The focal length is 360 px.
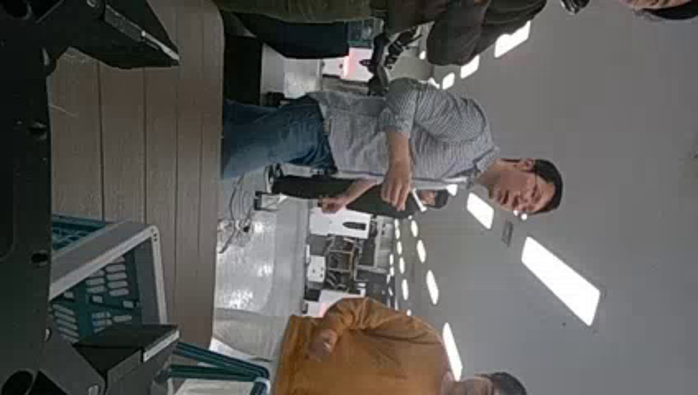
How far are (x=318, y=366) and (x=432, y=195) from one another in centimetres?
218.8

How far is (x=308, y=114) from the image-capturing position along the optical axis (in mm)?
1173

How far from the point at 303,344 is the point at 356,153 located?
0.751 meters

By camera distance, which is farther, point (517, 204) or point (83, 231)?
point (517, 204)

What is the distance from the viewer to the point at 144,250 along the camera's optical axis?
325 millimetres

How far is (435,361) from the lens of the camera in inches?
52.06

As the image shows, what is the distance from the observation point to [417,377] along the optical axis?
1.264 metres

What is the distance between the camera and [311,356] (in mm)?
1293

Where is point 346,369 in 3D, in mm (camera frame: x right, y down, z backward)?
(-17, 603, -1277)

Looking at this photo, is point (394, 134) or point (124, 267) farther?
point (394, 134)

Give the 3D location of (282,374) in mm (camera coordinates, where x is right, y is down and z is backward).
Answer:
(-248, 623, -1279)

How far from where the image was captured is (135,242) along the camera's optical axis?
0.309m

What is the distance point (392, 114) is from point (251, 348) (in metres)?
1.031

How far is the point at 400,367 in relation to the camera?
1288mm

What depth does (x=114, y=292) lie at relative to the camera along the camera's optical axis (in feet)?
1.126

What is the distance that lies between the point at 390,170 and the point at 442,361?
776 mm
